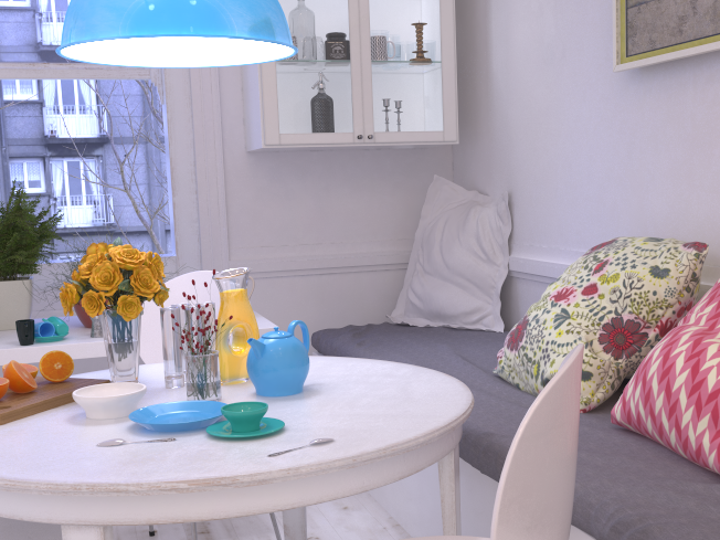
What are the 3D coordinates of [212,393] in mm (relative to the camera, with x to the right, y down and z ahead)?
(-314, 265, 2108)

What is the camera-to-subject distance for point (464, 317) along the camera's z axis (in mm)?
3957

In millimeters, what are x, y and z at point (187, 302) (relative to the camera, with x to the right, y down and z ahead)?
(-519, 98, 2985)

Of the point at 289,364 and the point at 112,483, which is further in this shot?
the point at 289,364

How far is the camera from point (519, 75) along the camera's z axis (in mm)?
3765

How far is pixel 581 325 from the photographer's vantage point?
2.55 metres

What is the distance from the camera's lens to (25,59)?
4.11 m

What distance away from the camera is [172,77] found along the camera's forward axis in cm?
417

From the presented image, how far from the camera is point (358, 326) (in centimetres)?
418

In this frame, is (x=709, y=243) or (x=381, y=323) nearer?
(x=709, y=243)

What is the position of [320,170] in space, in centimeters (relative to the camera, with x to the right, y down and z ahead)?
(-17, -43, 433)

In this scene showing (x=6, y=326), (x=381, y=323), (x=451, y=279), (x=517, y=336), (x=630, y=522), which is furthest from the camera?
(x=381, y=323)

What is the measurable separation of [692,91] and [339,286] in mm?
2055

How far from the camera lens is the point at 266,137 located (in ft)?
12.6

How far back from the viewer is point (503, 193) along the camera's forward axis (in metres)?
3.98

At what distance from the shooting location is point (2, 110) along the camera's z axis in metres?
7.10

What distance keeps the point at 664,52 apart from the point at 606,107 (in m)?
0.45

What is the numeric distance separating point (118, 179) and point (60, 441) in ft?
18.7

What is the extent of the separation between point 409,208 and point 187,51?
192 centimetres

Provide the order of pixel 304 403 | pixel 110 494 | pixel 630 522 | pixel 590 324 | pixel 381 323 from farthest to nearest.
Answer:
pixel 381 323 → pixel 590 324 → pixel 304 403 → pixel 630 522 → pixel 110 494

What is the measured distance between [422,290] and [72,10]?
2.16 m

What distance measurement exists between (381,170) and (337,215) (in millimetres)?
287

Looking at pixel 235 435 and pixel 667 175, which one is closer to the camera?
pixel 235 435
